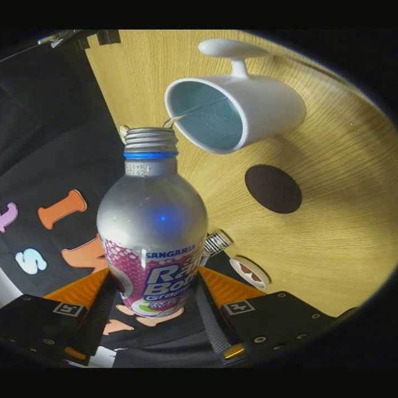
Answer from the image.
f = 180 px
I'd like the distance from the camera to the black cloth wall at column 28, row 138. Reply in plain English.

Depth: 491 mm.

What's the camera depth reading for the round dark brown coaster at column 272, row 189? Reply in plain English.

Depth: 218 mm.

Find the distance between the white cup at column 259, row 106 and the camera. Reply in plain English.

Roughly 95 mm.

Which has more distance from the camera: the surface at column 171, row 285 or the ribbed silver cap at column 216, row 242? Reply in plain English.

Farther: the ribbed silver cap at column 216, row 242

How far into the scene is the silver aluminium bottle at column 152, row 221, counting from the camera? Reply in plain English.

Its depth is about 81 mm.

